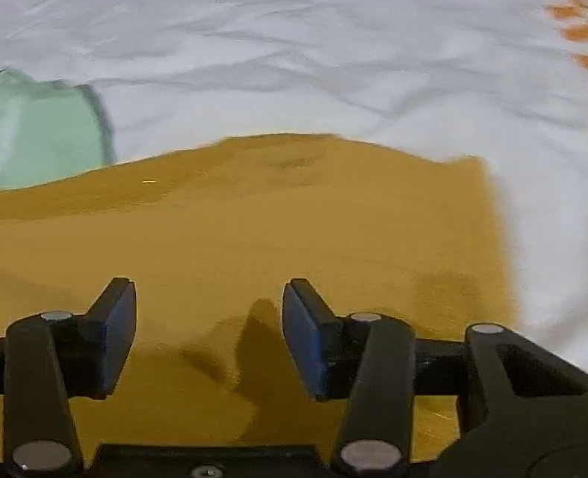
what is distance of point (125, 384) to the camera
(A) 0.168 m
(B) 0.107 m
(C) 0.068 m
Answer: A
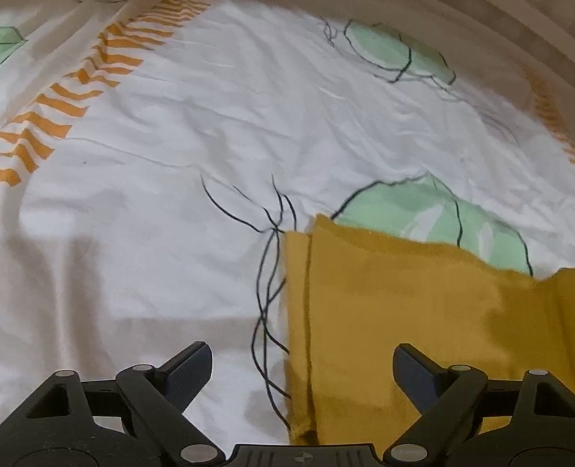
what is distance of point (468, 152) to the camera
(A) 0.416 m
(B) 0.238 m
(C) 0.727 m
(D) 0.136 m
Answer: A
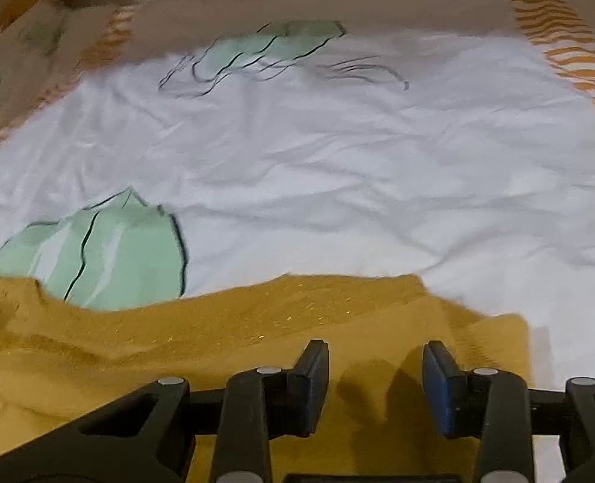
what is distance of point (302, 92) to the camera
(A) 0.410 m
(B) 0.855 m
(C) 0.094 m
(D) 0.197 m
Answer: A
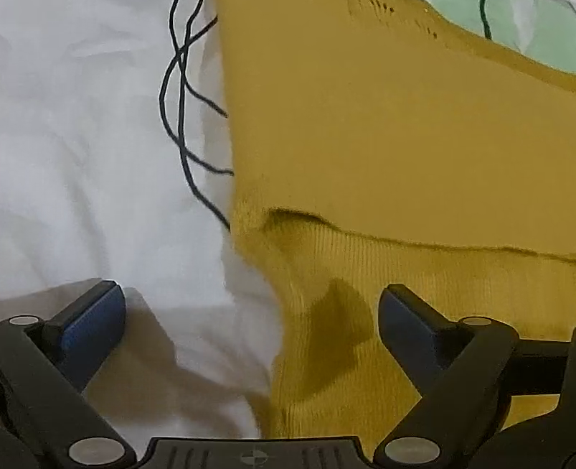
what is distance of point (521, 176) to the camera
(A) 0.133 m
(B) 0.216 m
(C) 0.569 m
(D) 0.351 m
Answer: B
